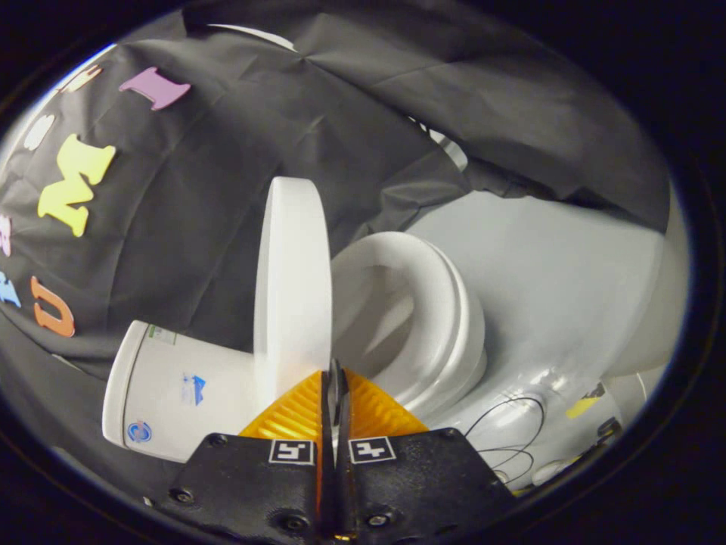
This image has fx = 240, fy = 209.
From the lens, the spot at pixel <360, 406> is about 9.9 cm away.
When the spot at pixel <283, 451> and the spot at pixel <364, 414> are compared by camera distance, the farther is the spot at pixel <364, 414>.
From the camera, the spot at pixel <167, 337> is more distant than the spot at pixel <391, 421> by 31.4 cm.
